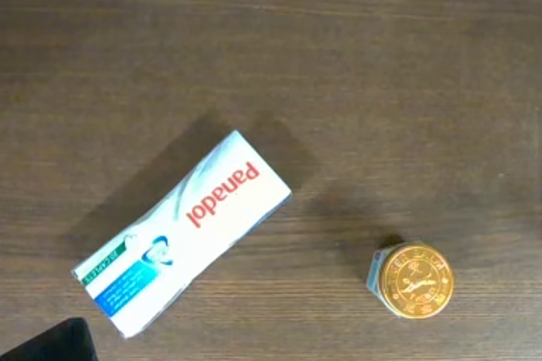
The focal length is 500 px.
(1) Find the distance between the small jar at (410, 274) and the white Panadol box at (143, 267).
Solution: around 145mm
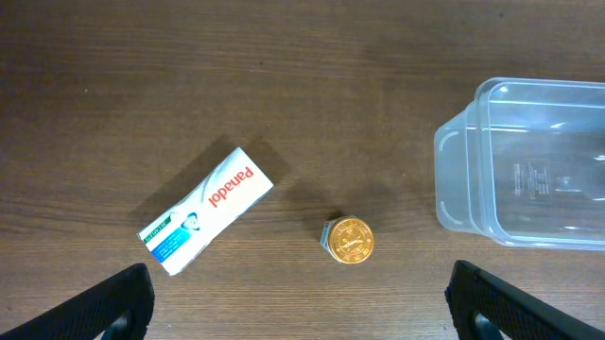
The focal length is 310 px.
(2) Find the distance between the small jar at (347, 236) and the container at (520, 146).
Solution: around 236mm
